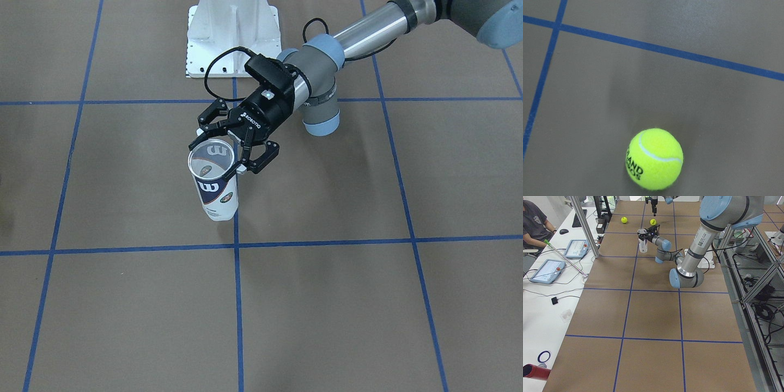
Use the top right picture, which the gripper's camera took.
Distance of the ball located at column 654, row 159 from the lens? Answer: 20.3 cm.
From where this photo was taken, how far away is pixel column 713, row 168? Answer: 26.8 cm.
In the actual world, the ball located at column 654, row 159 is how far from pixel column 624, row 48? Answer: 16.3 cm.
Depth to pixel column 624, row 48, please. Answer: 27.5 cm.
